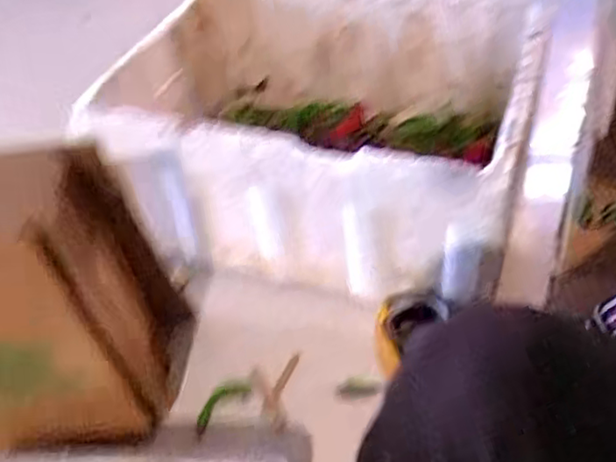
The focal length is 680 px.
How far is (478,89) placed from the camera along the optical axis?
1.013 m

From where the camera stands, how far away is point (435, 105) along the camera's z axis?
1014 mm

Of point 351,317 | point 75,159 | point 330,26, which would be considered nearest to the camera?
point 75,159

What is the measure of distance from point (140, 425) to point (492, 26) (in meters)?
0.706

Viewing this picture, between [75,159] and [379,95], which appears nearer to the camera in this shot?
[75,159]

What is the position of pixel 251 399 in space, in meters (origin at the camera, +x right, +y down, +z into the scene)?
(-0.068, 0.201, 0.808)

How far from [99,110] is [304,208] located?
10.10 inches

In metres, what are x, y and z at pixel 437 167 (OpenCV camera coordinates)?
(0.135, -0.066, 0.698)

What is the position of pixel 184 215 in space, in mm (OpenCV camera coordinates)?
(-152, -19, 837)

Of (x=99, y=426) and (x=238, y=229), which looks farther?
(x=238, y=229)

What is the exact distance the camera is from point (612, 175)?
58.7 cm

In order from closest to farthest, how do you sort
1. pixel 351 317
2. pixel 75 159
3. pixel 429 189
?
pixel 75 159, pixel 429 189, pixel 351 317

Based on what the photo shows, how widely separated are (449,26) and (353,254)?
0.357 meters

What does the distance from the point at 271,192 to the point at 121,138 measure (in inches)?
7.71

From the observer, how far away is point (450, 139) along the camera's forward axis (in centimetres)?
100.5

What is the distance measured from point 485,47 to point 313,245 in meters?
0.407

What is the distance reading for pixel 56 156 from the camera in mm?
569

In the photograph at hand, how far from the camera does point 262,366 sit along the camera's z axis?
82.9cm

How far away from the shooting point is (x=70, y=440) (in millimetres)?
727

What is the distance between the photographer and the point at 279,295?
2.851 feet

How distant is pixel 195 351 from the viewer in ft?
2.705

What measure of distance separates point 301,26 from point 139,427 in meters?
0.566

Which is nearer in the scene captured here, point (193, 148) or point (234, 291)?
point (193, 148)
